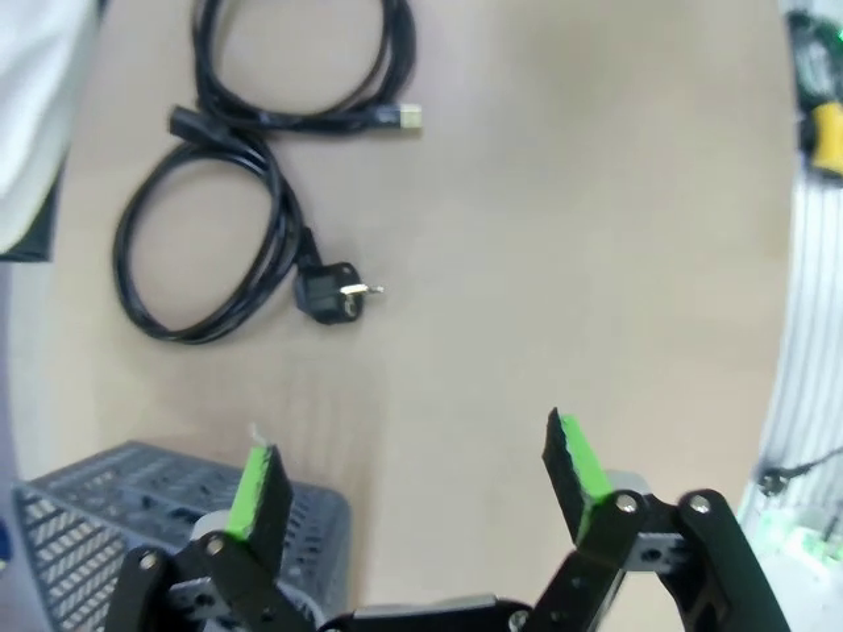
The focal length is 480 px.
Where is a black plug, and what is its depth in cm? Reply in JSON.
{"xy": [332, 292], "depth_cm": 27.8}
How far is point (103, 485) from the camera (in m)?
0.239
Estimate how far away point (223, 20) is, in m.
0.294
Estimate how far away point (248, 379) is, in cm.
31.7
